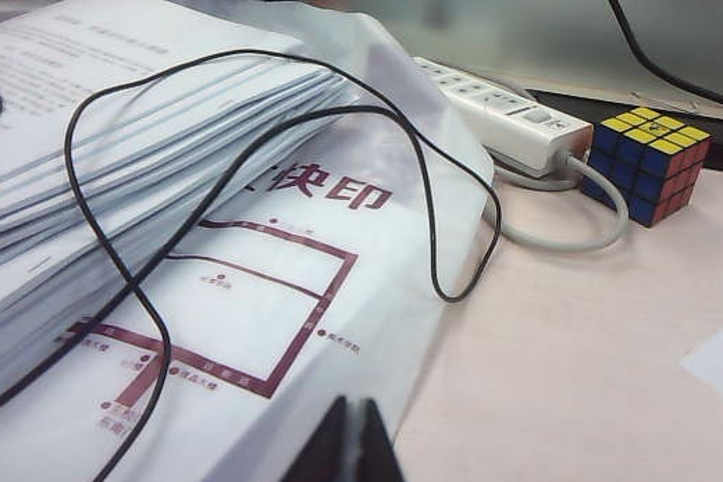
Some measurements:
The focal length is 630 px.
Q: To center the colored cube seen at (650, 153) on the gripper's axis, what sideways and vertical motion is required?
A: The sideways and vertical offset from the gripper's axis to the colored cube seen at (650, 153) is 6.3 inches to the right and 4.8 inches down.
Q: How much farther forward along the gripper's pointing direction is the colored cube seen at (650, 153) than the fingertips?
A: I'd say 11.9 inches.
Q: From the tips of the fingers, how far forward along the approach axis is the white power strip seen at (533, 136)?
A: That'd be 13.3 inches.
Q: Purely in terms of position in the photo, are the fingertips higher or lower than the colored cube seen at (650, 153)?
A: The fingertips are lower in the photo.
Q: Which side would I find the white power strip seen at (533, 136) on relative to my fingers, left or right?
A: Should be right.
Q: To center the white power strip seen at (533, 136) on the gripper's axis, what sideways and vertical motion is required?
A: You'd move 3.5 inches to the right and 5.0 inches down.
